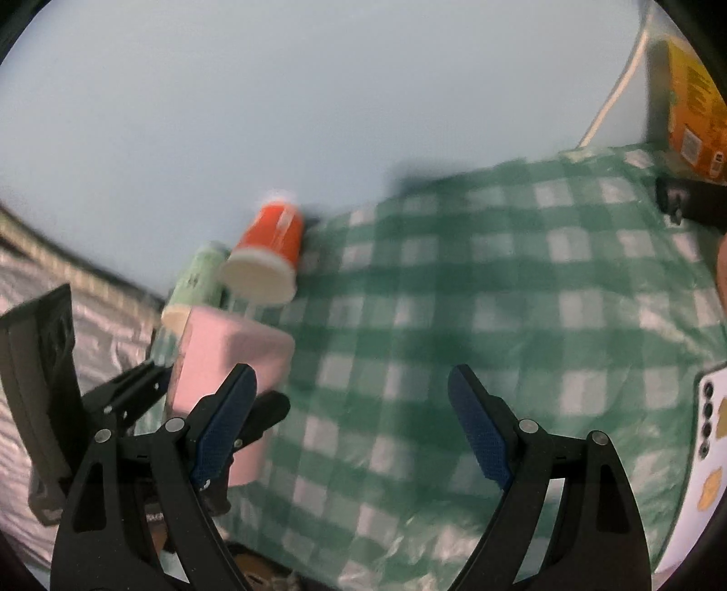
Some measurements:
Prompt: Check the length of the orange paper cup. [mm] A rough figure will do. Return JSON.
Response: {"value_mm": 119}

Prompt: please estimate depth for the orange paper cup
[mm] A rough figure will do. Return JSON.
Response: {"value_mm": 270}

